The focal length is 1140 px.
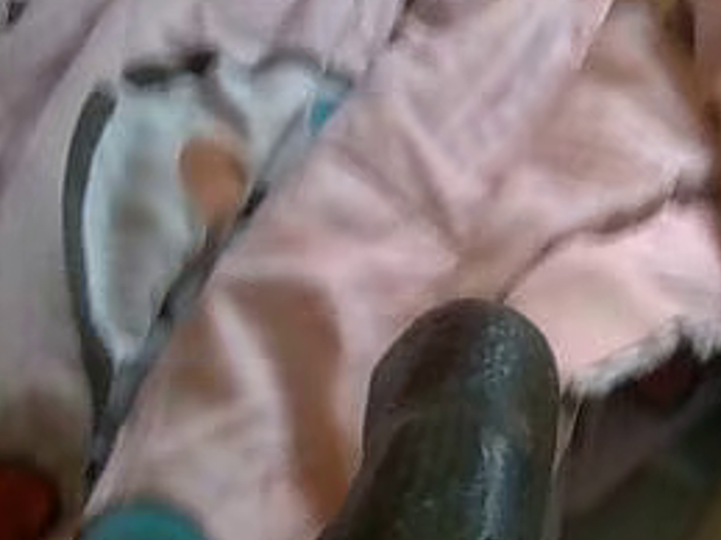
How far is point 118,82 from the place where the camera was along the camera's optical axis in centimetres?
41.4

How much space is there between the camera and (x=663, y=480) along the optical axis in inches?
12.98

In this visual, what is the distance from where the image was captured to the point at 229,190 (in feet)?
1.312

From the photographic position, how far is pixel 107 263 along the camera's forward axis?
1.226 ft

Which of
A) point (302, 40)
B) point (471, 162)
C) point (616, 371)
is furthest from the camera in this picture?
point (302, 40)

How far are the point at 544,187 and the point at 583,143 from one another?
0.095 feet

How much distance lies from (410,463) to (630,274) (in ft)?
0.810

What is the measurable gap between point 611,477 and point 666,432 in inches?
0.97

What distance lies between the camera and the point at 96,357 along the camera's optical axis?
35.7 cm

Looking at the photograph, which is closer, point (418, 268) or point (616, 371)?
point (616, 371)

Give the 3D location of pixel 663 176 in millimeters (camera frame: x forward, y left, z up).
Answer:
(355, -98, 31)

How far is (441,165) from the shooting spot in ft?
1.359

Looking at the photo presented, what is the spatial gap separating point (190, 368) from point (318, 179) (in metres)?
0.091

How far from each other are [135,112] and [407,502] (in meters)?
0.356

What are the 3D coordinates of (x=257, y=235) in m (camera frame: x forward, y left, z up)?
(0.382, 0.033, 0.011)

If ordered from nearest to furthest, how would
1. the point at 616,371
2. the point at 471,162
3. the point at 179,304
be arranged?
1. the point at 616,371
2. the point at 179,304
3. the point at 471,162

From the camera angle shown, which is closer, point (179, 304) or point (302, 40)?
point (179, 304)

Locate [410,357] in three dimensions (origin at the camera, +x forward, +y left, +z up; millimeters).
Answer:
(94, -4, -7)

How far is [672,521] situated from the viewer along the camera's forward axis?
32.3 cm

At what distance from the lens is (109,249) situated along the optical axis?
0.376m

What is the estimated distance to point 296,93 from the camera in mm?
437

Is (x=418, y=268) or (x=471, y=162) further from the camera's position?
(x=471, y=162)

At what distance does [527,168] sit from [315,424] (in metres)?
0.117
